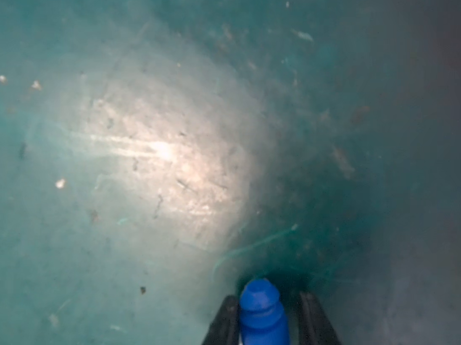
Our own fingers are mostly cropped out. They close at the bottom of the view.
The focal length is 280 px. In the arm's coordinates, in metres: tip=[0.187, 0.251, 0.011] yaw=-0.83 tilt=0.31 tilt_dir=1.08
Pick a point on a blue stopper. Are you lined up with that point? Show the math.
Blue stopper: at (263, 320)
Spot straight below the gripper: (264, 314)
Gap right in the image ~ 0.001 m
Gap up in the image ~ 0.006 m (measured in the arm's xy plane; from this camera angle, the point appears below the landing spot)
Image right, in the arm's axes = (cos(yaw), sin(yaw)) = (cos(-0.83), sin(-0.83)) = (0.675, -0.738)
Image up, in the arm's axes = (-sin(yaw), cos(yaw)) = (0.738, 0.675)
Move = gap right * image right + gap up * image up = 0.001 * (0.675, -0.738) + 0.006 * (0.738, 0.675) = (0.005, 0.003) m
Goal = tip + move = (0.187, 0.251) + (0.005, 0.003) = (0.192, 0.254) m
Distance to move = sqrt(0.005**2 + 0.003**2) = 0.006 m
Lined up (within 0.02 m)? 0.006 < 0.02, so yes
